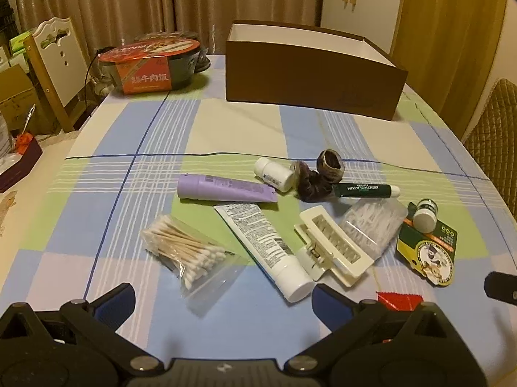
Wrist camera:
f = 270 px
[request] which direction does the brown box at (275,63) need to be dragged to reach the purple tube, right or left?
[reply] left
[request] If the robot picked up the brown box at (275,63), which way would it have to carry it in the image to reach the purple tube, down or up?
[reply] down
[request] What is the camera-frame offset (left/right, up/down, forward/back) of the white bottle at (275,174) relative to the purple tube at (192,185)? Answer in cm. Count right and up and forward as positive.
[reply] (9.4, 1.6, 1.7)
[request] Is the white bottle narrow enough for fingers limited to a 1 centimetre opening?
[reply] no
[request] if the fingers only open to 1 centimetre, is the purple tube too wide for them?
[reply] yes
